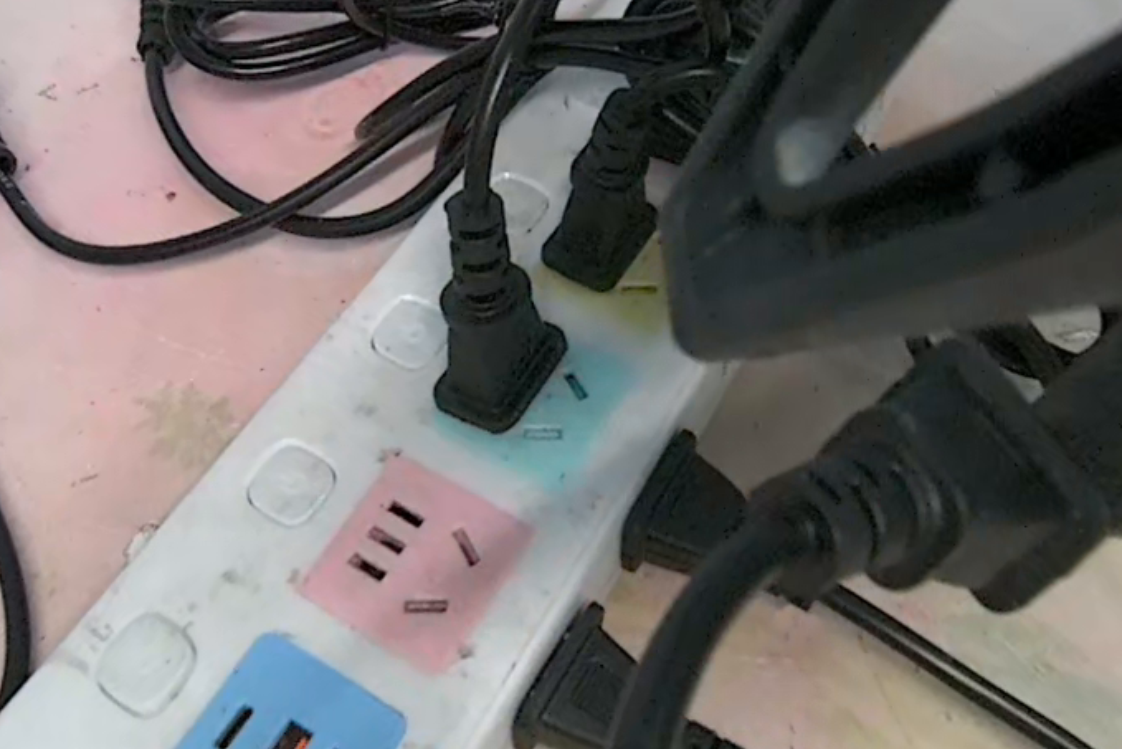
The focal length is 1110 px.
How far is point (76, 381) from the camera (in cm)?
26.9
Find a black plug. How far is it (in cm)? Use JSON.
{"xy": [602, 232], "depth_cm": 23.8}
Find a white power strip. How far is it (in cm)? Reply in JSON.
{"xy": [250, 748], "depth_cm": 18.9}
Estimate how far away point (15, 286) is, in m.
0.287
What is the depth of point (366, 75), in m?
0.328
